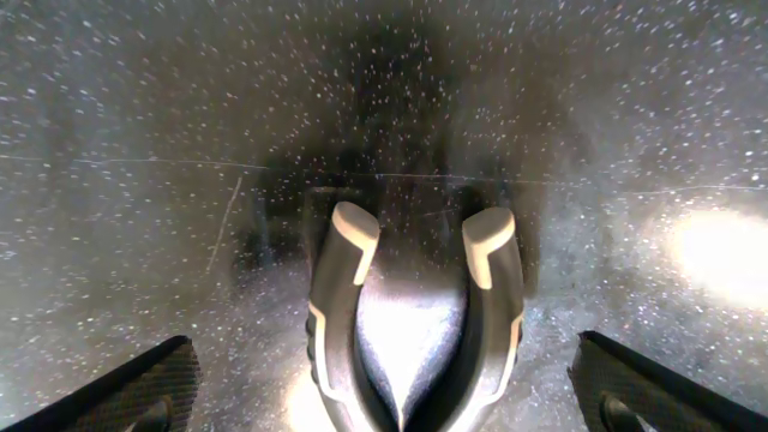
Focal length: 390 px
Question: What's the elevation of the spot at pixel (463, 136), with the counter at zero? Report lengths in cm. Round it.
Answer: 0

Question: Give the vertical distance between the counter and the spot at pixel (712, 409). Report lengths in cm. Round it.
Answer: 5

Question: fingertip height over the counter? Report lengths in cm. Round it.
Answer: 2

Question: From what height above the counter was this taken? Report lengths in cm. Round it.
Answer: 10

